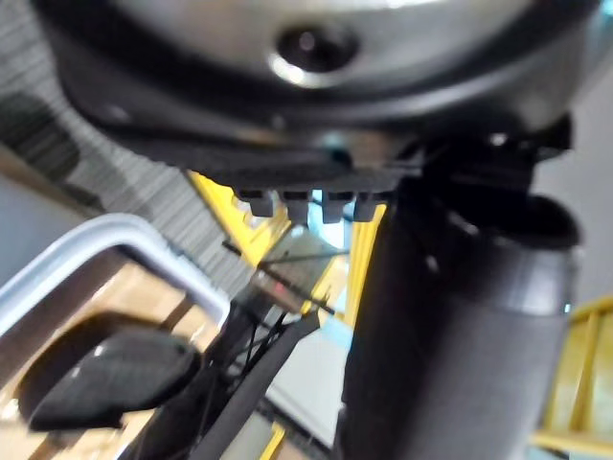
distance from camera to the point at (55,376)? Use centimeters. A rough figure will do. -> Maybe 32 cm.
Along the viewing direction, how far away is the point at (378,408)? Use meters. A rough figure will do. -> 0.06 m or so.
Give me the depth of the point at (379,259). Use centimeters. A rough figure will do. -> Looks like 6 cm.
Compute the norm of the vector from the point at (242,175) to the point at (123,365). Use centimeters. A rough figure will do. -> I'd say 49 cm.
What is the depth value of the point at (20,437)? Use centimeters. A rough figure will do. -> I'd say 33 cm.
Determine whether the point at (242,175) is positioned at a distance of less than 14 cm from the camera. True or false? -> true
